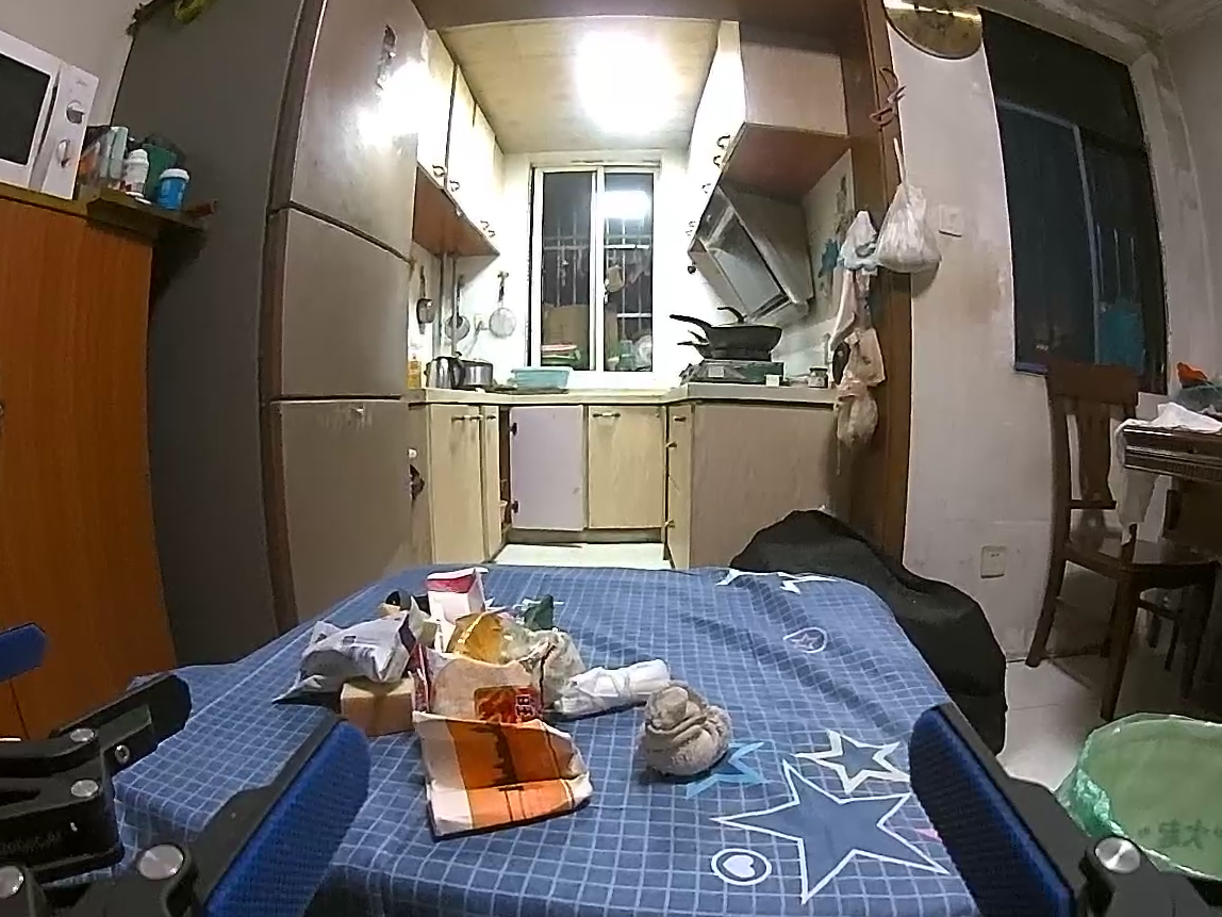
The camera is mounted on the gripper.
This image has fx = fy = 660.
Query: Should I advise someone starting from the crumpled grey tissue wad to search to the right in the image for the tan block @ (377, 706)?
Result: no
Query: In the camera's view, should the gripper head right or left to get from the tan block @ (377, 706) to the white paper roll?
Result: right
